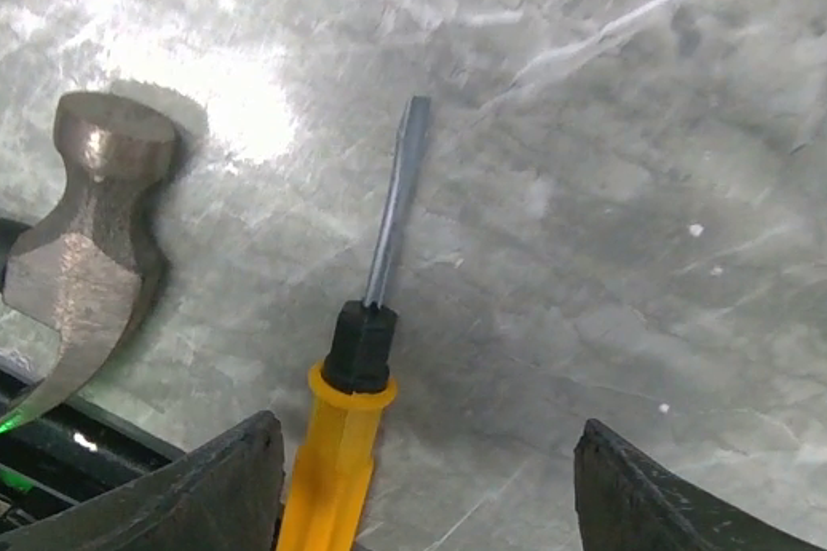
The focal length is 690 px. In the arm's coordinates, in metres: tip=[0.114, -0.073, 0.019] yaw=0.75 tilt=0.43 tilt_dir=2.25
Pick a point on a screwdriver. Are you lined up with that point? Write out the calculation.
Screwdriver: at (352, 384)
Spot straight below the gripper: (428, 390)
Gap right in the image ≈ -0.017 m
Gap up in the image ≈ 0.009 m
Image right, in the arm's axes = (cos(yaw), sin(yaw)) = (cos(0.75), sin(0.75)) = (0.732, 0.682)
Image up, in the arm's axes = (-sin(yaw), cos(yaw)) = (-0.682, 0.732)
Move = gap right × image right + gap up × image up = -0.017 × (0.732, 0.682) + 0.009 × (-0.682, 0.732) = (-0.019, -0.005) m
Goal = tip + move = (0.114, -0.073) + (-0.019, -0.005) = (0.095, -0.078) m
Distance to move = √((-0.019)² + (-0.005)²) = 0.01965 m
Lined up (within 0.02 m)? 0.01965 < 0.02, so yes
